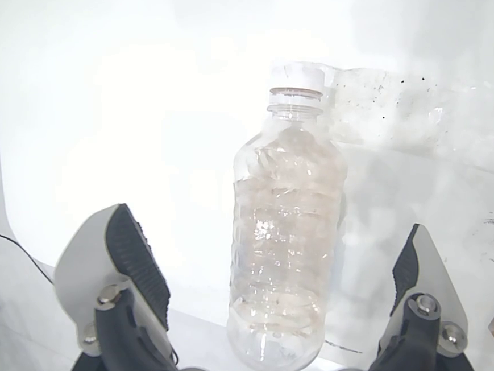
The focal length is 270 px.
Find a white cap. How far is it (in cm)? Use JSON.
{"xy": [302, 76], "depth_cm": 13.7}
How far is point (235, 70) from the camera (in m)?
0.184
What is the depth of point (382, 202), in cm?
18.6
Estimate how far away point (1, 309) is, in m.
1.311
